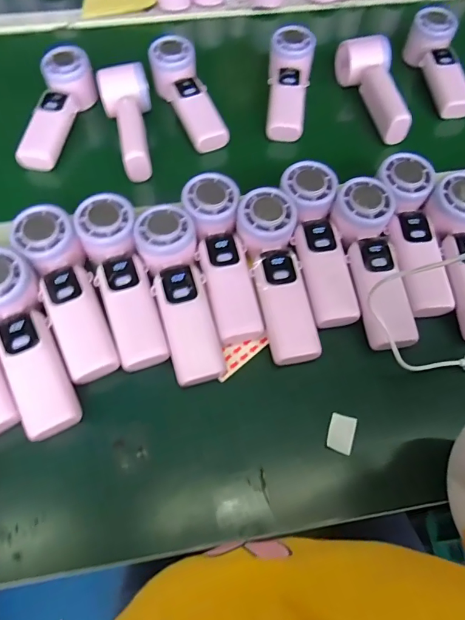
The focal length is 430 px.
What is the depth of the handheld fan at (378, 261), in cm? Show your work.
Edge pixels: (356, 177), (387, 349)
Actual size ~ 16.7 cm
Apparent size = sqrt((387 - 356)**2 + (349 - 177)**2) = 175 px
Distance = focal length * actual size / apparent size = 430 * 16.7 / 175 = 41.0 cm
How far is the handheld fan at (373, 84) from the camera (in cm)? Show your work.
Edge pixels: (355, 37), (387, 144)
Actual size ~ 14.4 cm
Apparent size = sqrt((387 - 355)**2 + (144 - 37)**2) = 112 px
Distance = focal length * actual size / apparent size = 430 * 14.4 / 112 = 55.3 cm
